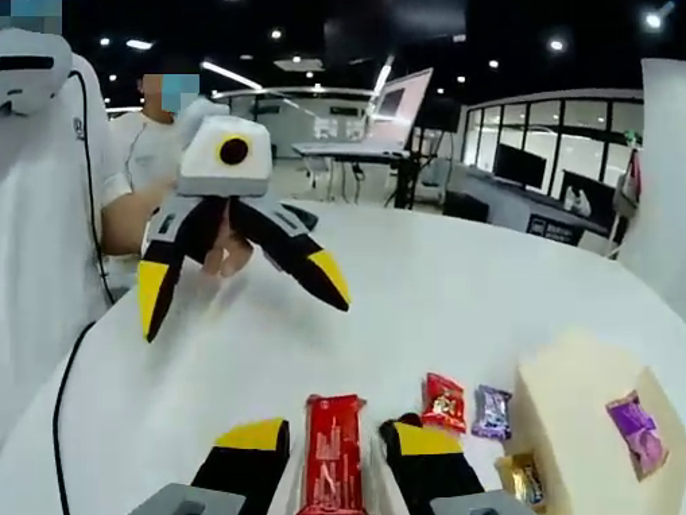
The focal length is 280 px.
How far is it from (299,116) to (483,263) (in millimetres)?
5560

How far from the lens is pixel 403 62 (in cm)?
427.1

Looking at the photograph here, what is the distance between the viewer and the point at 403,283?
318 millimetres

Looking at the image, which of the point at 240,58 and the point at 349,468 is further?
the point at 240,58

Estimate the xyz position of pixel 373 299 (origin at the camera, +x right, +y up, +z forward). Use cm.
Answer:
(3.1, -4.2, 27.9)

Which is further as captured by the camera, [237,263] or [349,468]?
[237,263]

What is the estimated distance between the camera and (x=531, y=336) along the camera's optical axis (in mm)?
241

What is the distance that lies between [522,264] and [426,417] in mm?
397

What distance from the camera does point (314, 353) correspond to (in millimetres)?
201

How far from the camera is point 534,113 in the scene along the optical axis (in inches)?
143.36

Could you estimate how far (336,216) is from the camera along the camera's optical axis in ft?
1.795

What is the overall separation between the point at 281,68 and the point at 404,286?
5771 millimetres

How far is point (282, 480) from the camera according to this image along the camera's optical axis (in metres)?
0.057

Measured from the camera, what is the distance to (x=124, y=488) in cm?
7.7

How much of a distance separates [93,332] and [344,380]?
234 mm

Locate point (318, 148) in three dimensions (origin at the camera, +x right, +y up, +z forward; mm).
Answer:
(-56, 267, 662)

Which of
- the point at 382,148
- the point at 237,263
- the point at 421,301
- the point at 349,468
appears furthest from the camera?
the point at 382,148

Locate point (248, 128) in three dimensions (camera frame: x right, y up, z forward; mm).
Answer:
(-73, 105, 202)

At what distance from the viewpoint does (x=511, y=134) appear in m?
4.295

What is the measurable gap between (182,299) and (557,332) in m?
0.406

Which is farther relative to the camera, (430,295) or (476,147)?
(476,147)

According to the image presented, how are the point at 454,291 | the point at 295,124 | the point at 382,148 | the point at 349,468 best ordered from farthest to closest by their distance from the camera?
the point at 295,124 > the point at 382,148 > the point at 454,291 > the point at 349,468

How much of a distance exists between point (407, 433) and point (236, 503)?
0.066 m
